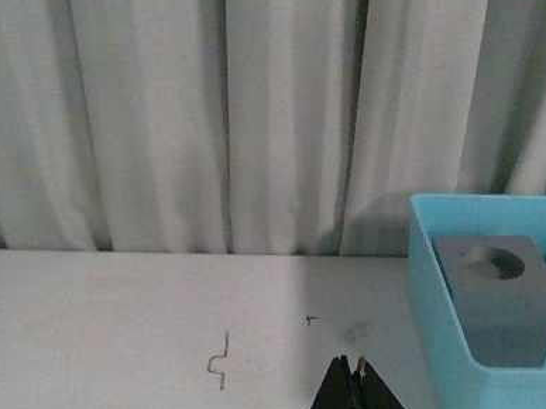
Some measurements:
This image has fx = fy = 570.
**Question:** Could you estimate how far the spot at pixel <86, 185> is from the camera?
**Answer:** 595 mm.

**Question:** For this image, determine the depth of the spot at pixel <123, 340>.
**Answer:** 511 mm.

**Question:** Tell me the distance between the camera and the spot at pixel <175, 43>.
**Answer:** 501 mm.

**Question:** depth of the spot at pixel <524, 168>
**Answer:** 557 mm.

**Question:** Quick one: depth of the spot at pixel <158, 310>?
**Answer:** 546 mm.

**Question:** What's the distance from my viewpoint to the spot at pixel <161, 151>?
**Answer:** 554 mm.

